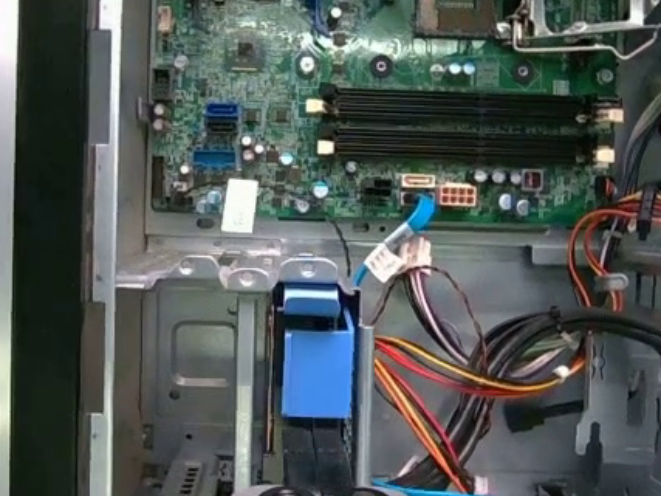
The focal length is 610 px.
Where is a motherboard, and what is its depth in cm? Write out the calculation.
Pixel: (349, 64)
Edge pixels: (154, 33), (609, 33)
Size in pixels = 609 − 154 = 455 px
True size ≈ 23.3 cm
Depth = focal length × true size / size in pixels = 610 × 23.3 / 455 = 31.2 cm
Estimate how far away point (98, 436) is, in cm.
17.5
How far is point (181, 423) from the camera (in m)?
0.341
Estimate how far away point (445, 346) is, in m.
0.304
